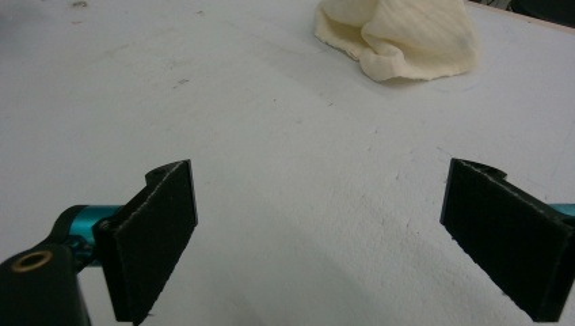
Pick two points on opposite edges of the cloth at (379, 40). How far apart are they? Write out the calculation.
True span ≈ 13.2 cm
Edge pixels: (323, 40), (475, 40)
Span in the image = 475 - 323 = 152 px
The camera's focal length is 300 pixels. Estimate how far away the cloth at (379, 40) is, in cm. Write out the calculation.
Depth = focal length × true span / span in the image = 300 × 13.2 / 152 = 26.1 cm
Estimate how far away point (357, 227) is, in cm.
15.9
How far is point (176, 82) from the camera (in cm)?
25.2
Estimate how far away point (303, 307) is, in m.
0.132
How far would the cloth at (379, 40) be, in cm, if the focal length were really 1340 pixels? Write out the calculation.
Depth = focal length × true span / span in the image = 1340 × 13.2 / 152 = 116.4 cm
